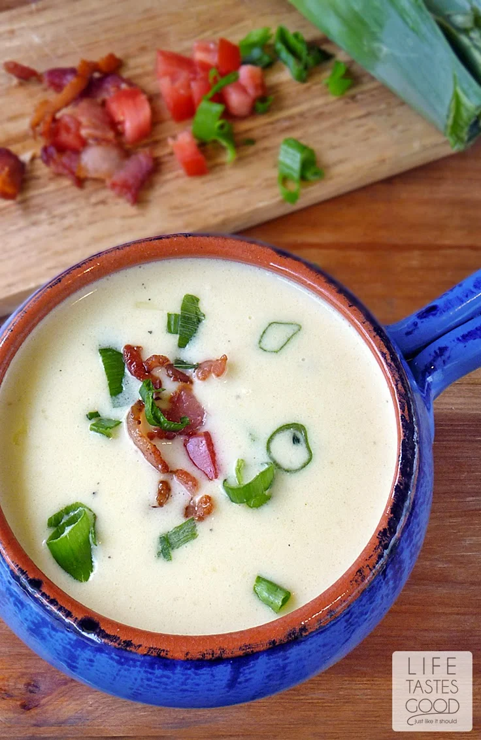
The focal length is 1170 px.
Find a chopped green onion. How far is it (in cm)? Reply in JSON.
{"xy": [73, 539], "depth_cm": 28.9}
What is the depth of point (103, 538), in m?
0.296
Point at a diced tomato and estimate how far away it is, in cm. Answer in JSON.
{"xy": [131, 113], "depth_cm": 44.7}
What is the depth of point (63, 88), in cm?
45.6
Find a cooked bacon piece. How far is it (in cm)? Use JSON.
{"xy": [144, 439], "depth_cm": 30.5}
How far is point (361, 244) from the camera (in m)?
0.443
